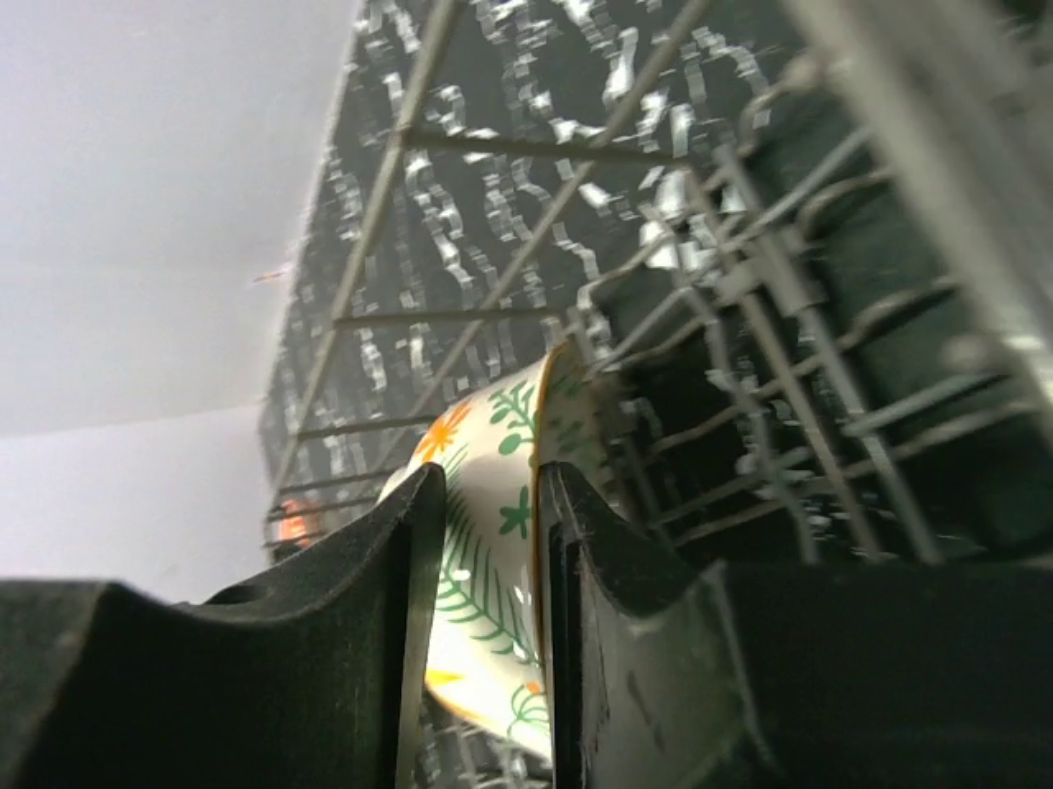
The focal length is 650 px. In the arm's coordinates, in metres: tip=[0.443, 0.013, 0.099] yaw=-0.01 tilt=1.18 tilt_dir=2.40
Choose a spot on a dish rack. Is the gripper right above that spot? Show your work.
Dish rack: at (795, 419)
Going straight down, the gripper lands at: (492, 473)
Error right in the image ≈ 0.019 m
Error up in the image ≈ 0.007 m
Image right, in the arm's axes = (cos(yaw), sin(yaw)) = (cos(-0.01), sin(-0.01)) = (1.000, -0.010)
Image up, in the arm's axes = (-sin(yaw), cos(yaw)) = (0.010, 1.000)
Move = error right * image right + error up * image up = 0.019 * (1.000, -0.010) + 0.007 * (0.010, 1.000) = (0.019, 0.007) m
Target = tip + move = (0.443, 0.013) + (0.019, 0.007) = (0.462, 0.020) m
Distance to move = sqrt(0.019^2 + 0.007^2) = 0.02025 m
Lined up (within 0.02 m)? 0.02025 >= 0.02, so no
